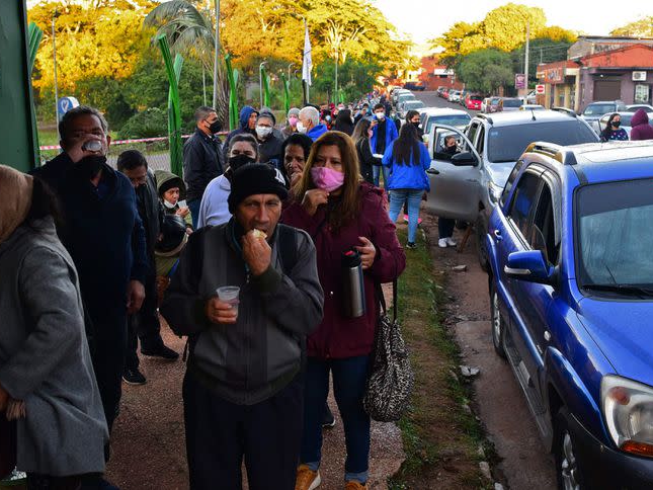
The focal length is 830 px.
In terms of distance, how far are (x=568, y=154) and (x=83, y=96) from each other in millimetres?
38577

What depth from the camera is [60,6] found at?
42444 millimetres

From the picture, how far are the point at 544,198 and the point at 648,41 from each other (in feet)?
230

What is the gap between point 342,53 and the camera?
200ft

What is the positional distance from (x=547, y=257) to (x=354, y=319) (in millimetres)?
1544

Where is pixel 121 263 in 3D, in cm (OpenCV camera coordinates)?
(-107, 10, 435)

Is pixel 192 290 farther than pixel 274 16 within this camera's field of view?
No

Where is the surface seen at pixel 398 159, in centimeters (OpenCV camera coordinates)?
(94, -112, 1082)

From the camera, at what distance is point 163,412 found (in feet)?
18.4

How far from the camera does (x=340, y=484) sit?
15.1ft

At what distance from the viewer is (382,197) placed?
13.5 ft

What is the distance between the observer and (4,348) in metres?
3.03

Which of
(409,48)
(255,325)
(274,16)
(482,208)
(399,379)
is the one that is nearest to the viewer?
(255,325)

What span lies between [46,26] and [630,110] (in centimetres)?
2886

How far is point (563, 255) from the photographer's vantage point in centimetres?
450

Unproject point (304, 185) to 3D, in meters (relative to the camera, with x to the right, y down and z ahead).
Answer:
(-0.11, -0.29, 4.10)

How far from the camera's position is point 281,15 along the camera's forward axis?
5140cm

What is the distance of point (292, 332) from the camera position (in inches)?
124

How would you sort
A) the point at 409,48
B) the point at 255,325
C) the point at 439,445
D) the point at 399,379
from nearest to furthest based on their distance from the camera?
the point at 255,325 < the point at 399,379 < the point at 439,445 < the point at 409,48

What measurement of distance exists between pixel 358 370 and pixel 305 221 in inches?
30.2

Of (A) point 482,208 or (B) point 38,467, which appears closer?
(B) point 38,467

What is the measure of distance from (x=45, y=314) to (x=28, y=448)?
1.68 feet

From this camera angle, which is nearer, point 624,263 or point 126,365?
point 624,263
